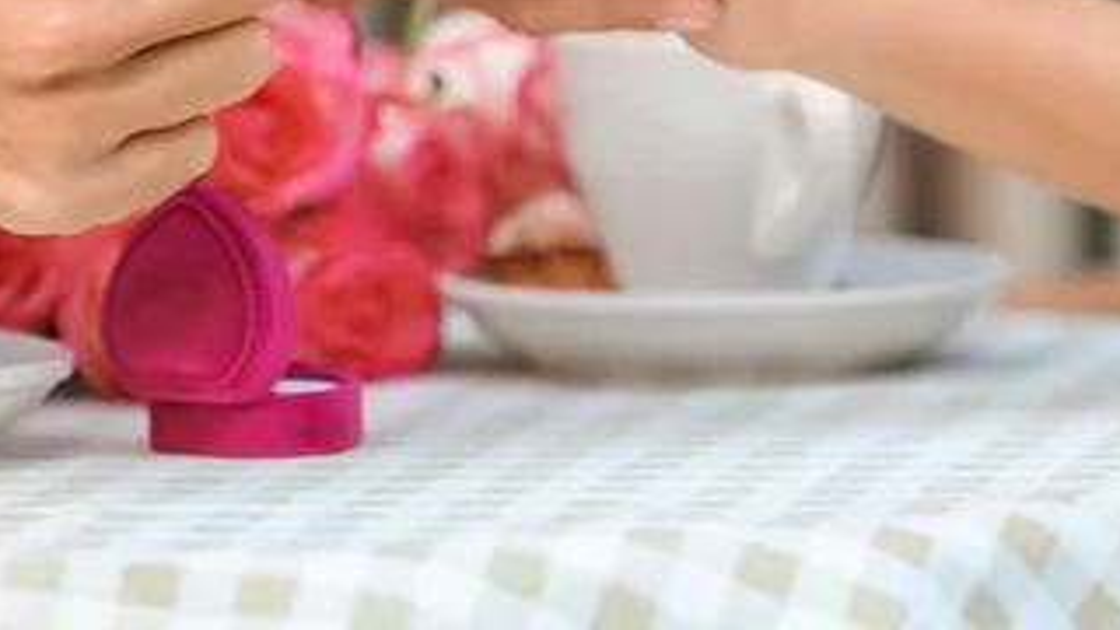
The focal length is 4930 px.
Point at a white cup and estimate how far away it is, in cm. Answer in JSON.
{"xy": [712, 166], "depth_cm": 133.4}
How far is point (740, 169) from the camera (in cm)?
133.5
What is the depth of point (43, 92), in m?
1.148
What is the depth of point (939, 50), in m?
1.331
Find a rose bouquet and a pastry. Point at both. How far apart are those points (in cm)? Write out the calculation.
Rose bouquet: pixel (330, 194), depth ~ 131.9 cm
Pastry: pixel (554, 271), depth ~ 139.9 cm
Gap in the image plane ~ 6.8 cm
Depth gap = 139.9 - 131.9 = 8.0 cm
Total distance = sqrt(gap in the image plane**2 + depth gap**2) = sqrt(6.8**2 + 8.0**2) = 10.5 cm
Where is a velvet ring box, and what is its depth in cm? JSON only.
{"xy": [218, 337], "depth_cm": 121.1}
